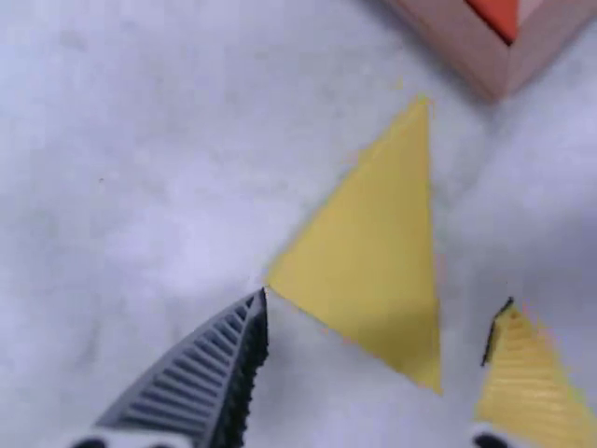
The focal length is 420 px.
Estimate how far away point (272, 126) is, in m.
0.117
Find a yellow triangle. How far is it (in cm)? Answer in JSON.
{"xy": [357, 270], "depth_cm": 12.4}
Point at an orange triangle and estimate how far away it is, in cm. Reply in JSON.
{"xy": [506, 22], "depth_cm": 10.2}
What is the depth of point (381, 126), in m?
0.116
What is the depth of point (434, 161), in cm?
11.9
